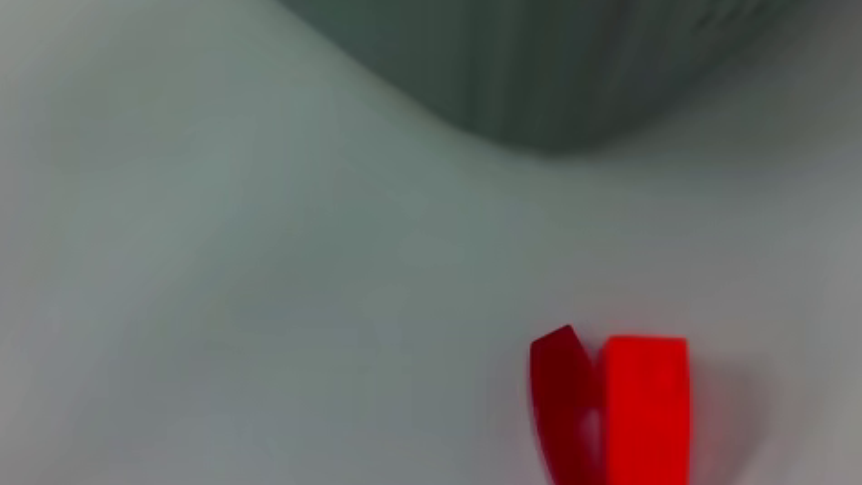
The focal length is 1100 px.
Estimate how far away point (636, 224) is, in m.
0.255
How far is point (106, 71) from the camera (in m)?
0.279
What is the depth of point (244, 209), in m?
0.263
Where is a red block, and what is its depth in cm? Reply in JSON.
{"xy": [645, 369], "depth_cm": 22.8}
